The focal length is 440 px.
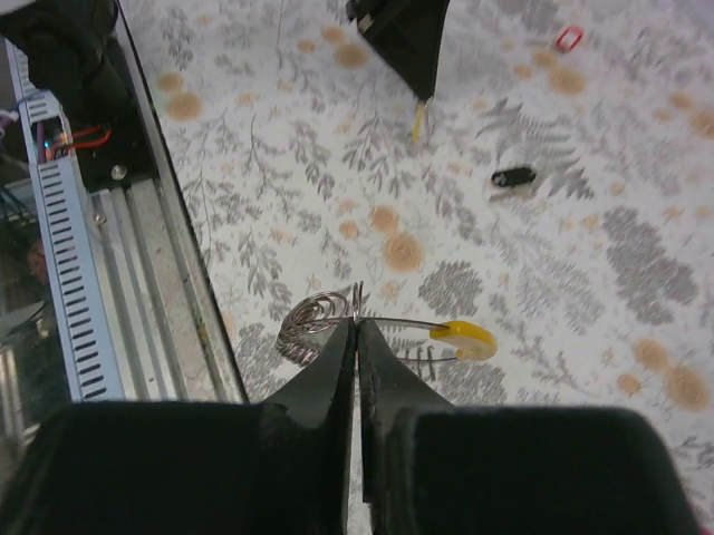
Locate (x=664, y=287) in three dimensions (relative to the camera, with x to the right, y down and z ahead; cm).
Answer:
(30.3, 1.4, 43.1)

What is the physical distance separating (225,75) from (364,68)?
0.525ft

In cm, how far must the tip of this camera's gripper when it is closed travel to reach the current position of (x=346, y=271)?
26.8

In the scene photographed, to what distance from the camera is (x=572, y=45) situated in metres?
0.55

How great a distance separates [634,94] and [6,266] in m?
0.70

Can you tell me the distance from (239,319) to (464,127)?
32.0 cm

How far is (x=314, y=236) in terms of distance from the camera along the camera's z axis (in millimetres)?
428

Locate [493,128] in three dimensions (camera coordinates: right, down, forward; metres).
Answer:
(0.150, -0.163, 0.491)

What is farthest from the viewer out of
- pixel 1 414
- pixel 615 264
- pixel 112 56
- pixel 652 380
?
pixel 112 56

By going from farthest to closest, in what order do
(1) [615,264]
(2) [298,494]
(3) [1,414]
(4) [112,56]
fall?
(4) [112,56] → (1) [615,264] → (3) [1,414] → (2) [298,494]

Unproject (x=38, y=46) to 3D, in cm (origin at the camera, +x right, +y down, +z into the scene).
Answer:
(-25.8, -18.2, 34.6)

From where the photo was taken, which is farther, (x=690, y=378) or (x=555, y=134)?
(x=555, y=134)

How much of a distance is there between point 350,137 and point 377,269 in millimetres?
156

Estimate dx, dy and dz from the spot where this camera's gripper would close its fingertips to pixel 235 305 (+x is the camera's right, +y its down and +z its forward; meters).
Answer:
(-0.113, 0.012, 0.249)

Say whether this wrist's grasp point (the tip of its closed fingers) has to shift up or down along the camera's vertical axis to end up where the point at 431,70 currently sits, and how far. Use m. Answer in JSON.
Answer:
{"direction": "up", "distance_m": 0.180}

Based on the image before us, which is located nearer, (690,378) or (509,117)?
(690,378)

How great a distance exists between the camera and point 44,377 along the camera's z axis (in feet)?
1.20

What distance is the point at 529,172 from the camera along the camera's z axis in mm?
464

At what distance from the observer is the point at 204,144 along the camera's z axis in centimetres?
46.1

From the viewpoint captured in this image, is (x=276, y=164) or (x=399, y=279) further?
(x=276, y=164)

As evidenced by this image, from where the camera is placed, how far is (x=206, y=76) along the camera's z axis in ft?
1.62

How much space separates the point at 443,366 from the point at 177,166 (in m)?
0.33

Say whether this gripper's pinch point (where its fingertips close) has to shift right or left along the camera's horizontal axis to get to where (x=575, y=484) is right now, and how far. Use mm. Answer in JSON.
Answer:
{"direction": "right", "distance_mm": 16}

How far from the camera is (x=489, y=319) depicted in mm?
408

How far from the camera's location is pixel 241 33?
522 mm

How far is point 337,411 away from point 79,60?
43.3 centimetres

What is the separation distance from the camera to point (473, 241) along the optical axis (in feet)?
1.43
